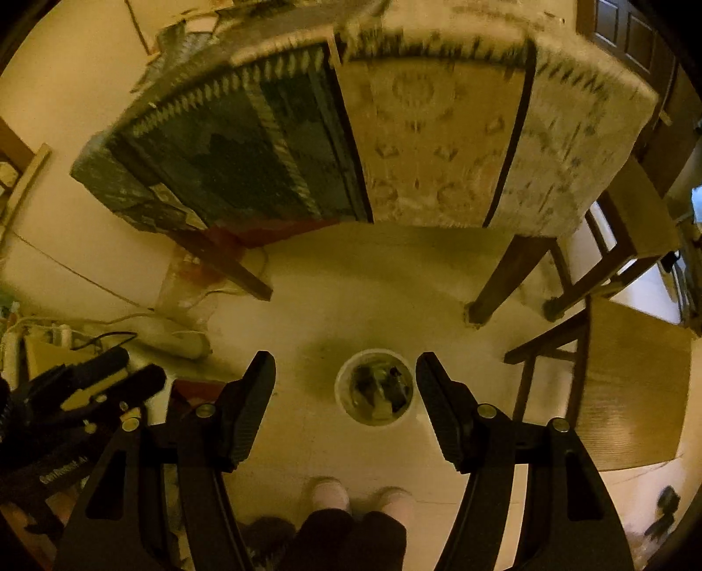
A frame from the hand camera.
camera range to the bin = 64.1 cm
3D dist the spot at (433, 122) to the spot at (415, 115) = 1.5 cm
